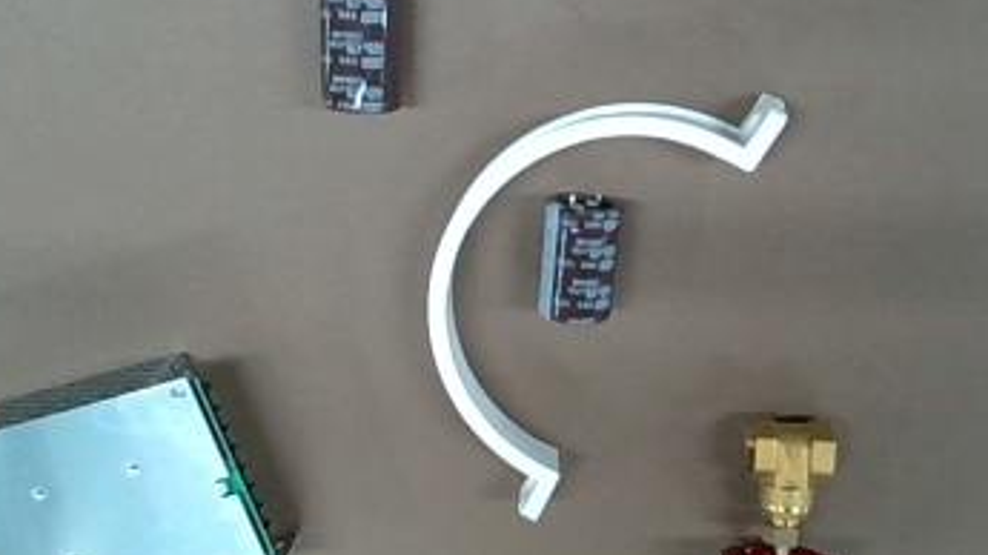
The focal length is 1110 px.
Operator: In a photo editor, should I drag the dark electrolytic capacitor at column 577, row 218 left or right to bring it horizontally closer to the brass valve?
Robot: Right
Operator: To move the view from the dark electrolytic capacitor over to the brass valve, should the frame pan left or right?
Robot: Right
